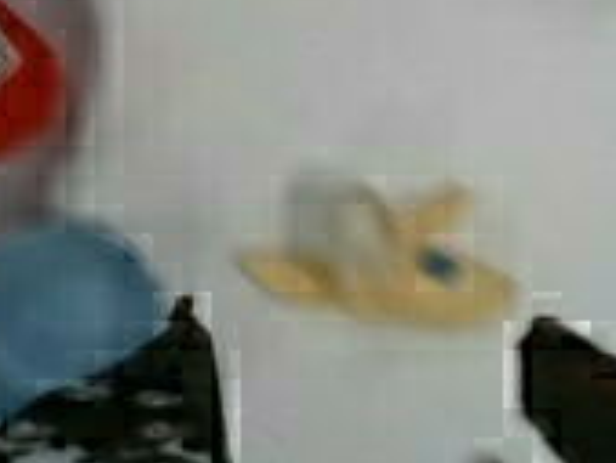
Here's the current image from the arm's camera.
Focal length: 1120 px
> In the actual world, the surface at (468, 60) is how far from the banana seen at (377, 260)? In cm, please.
11
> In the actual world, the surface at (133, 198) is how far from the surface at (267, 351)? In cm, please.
11
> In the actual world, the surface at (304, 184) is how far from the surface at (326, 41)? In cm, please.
7
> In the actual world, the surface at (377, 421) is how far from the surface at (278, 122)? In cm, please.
16
